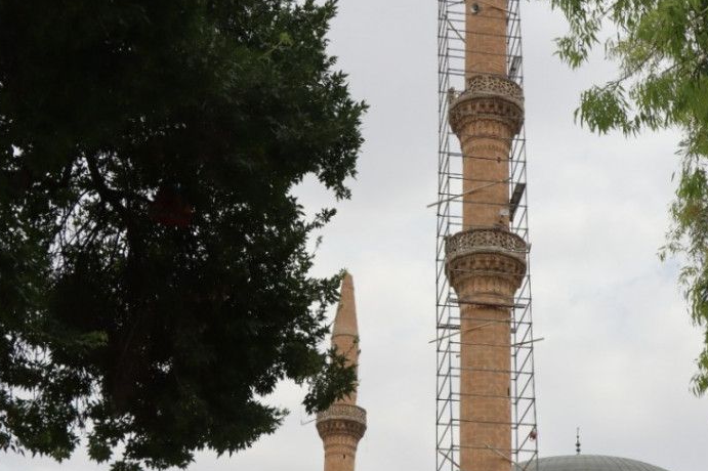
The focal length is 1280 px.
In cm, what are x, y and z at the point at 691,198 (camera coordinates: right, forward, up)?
(348, 1309, 39)

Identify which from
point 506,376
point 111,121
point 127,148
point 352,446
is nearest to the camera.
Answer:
point 111,121

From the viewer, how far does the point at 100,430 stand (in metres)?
13.0

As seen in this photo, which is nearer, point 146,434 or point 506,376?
point 146,434

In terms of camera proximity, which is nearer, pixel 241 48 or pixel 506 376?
pixel 241 48

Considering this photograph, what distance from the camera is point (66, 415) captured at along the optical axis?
12.8 m

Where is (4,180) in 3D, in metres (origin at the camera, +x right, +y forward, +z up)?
(-2.59, 9.73, 0.40)

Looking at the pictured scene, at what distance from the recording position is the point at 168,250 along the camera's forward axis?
12302 millimetres

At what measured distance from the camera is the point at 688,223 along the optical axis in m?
13.7

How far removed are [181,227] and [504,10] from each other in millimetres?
19539

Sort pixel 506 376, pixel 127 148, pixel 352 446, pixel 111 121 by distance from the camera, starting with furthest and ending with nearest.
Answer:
pixel 352 446 > pixel 506 376 > pixel 127 148 > pixel 111 121

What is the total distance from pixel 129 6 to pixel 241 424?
465 cm

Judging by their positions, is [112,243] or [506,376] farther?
[506,376]

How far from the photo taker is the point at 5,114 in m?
9.86

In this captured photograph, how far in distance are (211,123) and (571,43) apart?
4.23 m

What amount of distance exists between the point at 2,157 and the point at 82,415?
3.95 m

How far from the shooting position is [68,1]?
905 centimetres

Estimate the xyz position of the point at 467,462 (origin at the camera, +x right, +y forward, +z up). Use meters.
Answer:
(2.29, 25.69, -4.58)

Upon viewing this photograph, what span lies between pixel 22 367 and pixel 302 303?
2.67 metres

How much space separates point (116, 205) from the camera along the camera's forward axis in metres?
12.1

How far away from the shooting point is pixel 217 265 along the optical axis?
12082 millimetres

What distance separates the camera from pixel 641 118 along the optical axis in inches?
509

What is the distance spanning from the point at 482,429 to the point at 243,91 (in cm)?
1635
